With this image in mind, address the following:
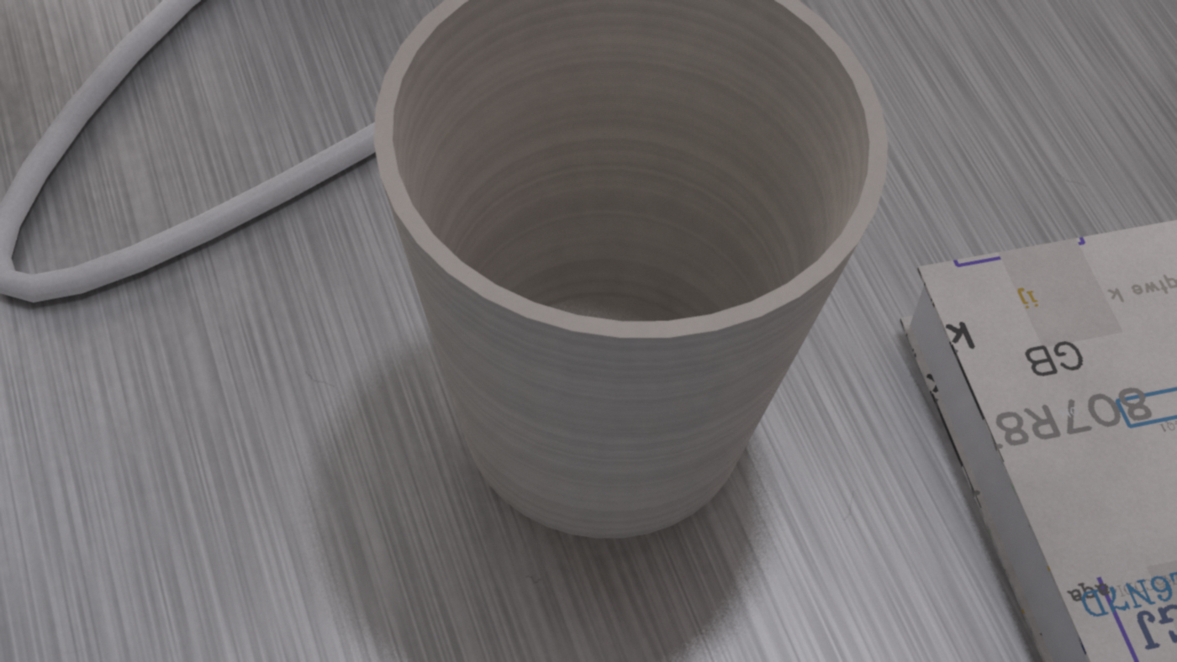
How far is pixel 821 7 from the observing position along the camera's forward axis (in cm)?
41.8

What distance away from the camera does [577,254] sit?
13.82 inches

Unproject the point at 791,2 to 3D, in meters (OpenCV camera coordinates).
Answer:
(0.035, -0.057, 0.293)

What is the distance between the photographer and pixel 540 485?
315 mm

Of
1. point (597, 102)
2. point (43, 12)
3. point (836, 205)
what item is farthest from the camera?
point (43, 12)

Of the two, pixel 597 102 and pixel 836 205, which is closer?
pixel 836 205

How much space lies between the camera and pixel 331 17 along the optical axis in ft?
1.344

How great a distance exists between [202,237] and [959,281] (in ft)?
0.530

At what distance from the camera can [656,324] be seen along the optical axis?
0.254 meters

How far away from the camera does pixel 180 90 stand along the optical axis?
395mm

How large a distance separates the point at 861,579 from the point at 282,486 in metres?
0.116

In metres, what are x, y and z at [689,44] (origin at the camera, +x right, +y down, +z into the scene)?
(0.019, -0.052, 0.309)

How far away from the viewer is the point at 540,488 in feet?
1.040

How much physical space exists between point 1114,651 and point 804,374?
8.7 centimetres

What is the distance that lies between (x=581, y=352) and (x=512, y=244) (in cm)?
8.4

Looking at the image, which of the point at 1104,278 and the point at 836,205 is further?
the point at 1104,278

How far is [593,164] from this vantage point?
333mm
